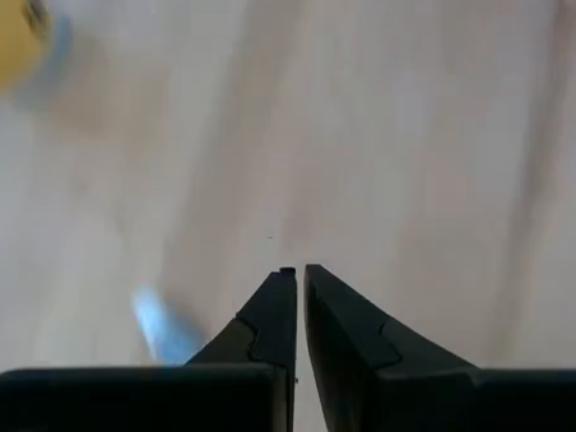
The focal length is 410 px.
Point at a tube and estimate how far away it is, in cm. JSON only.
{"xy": [161, 324], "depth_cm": 25.7}
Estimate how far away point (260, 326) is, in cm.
7.2
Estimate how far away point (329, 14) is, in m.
0.258
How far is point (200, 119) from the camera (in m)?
0.286
